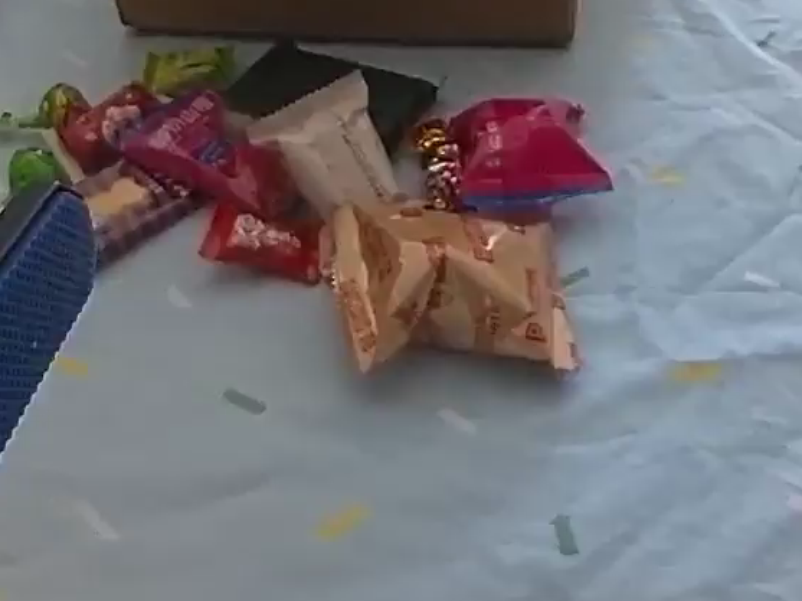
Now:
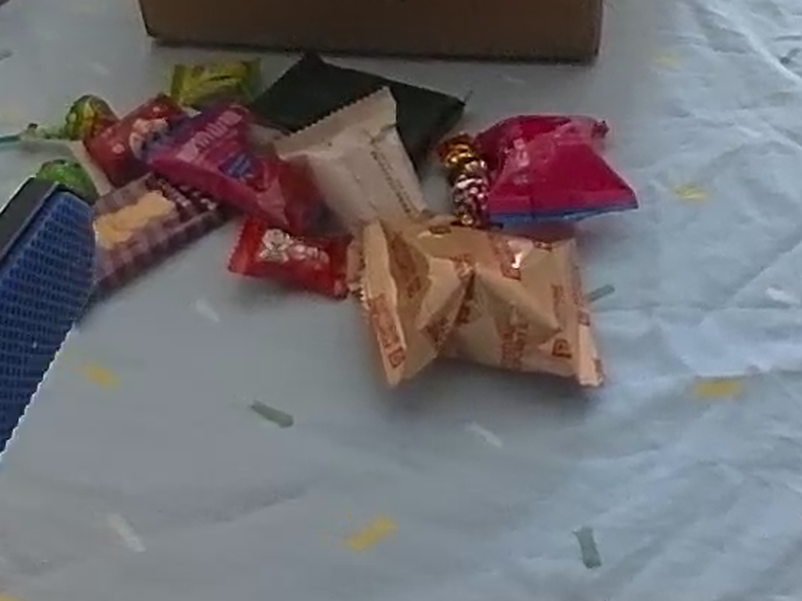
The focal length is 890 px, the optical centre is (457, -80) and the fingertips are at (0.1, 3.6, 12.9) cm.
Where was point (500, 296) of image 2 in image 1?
[472, 279]
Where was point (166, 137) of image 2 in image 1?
[139, 124]
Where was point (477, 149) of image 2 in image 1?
[450, 133]
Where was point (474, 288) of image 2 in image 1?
[446, 272]
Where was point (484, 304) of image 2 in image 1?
[456, 288]
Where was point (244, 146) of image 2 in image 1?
[216, 132]
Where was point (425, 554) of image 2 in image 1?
[398, 542]
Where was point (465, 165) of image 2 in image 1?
[438, 148]
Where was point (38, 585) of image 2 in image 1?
[7, 577]
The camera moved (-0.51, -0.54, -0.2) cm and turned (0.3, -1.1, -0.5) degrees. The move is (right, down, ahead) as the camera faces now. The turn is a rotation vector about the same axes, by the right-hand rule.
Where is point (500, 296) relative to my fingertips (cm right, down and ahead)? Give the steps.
Match in image 1: (472, 279)
Lens distortion: too large to triangulate
Depth ≈ 26.0 cm
Right of the camera ≈ 1.3 cm
Down from the camera ≈ 11.7 cm
Offset = (right, down, depth) − fingertips = (1.3, 11.7, 26.0) − (0.1, 3.6, 12.9) = (1.2, 8.1, 13.1) cm
Would the fingertips close on that exact spot? no
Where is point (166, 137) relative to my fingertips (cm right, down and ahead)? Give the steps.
Match in image 1: (139, 124)
Lens distortion: too large to triangulate
Depth ≈ 35.9 cm
Right of the camera ≈ -12.5 cm
Down from the camera ≈ 9.3 cm
Offset = (right, down, depth) − fingertips = (-12.5, 9.3, 35.9) − (0.1, 3.6, 12.9) = (-12.6, 5.7, 23.0) cm
Would the fingertips close on that exact spot? no
